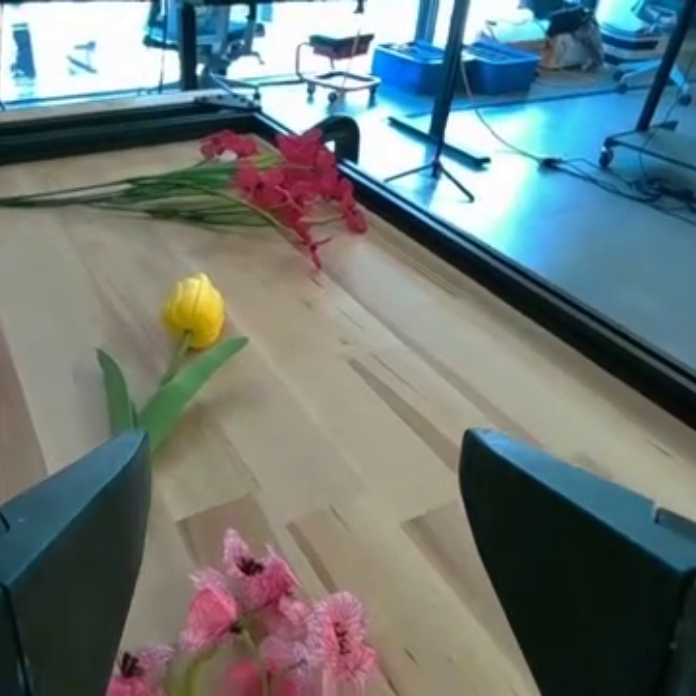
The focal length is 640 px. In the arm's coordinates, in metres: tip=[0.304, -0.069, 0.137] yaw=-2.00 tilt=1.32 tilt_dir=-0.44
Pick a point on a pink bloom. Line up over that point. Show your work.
Pink bloom: at (246, 600)
Spot straight below the gripper: below the image
Error right in the image ≈ -0.010 m
Error up in the image ≈ 0.060 m
Image right, in the arm's axes = (cos(yaw), sin(yaw)) = (cos(-2.00), sin(-2.00)) = (-0.416, -0.909)
Image up, in the arm's axes = (-sin(yaw), cos(yaw)) = (0.909, -0.416)
Move = error right · image right + error up · image up = -0.010 · (-0.416, -0.909) + 0.060 · (0.909, -0.416) = (0.059, -0.016) m
Goal = tip + move = (0.304, -0.069) + (0.059, -0.016) = (0.363, -0.085) m
Distance to move = √(0.059² + (-0.016)²) = 0.061 m
Lined up to begin with (within 0.02 m)? 0.061 ≥ 0.02, so no
